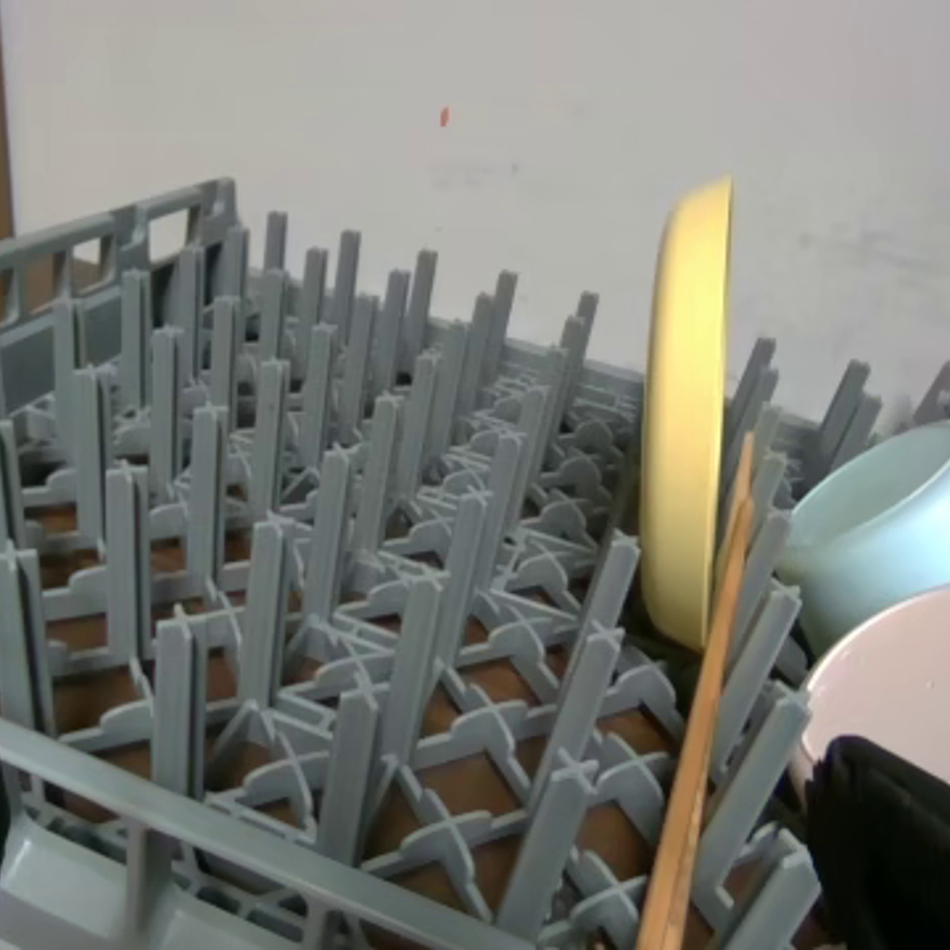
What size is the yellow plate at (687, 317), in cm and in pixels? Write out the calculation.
True span ≈ 15.2 cm
Edges: (670, 635), (697, 190)
Apparent span = √((697 - 670)² + (635 - 190)²) = 446 px
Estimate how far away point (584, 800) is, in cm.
19.7
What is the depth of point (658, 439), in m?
0.26
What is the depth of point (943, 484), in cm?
30.3
